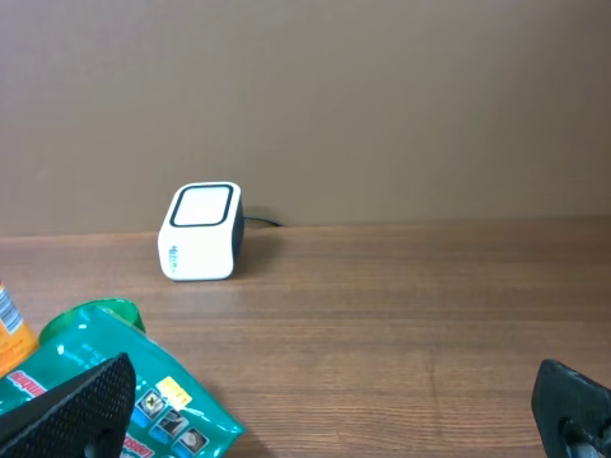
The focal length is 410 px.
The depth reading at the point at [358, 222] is 64.3 centimeters.
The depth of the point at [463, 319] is 40.7 centimeters.
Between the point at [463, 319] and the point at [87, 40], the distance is 58.4 centimeters.
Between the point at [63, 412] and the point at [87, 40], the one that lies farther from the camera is the point at [87, 40].
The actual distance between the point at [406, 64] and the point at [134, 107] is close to 38.2 centimeters.
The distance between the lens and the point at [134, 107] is 59.6 centimeters.
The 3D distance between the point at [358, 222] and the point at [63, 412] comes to 58.4 centimeters.
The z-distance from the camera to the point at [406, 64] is 53.8 centimeters.
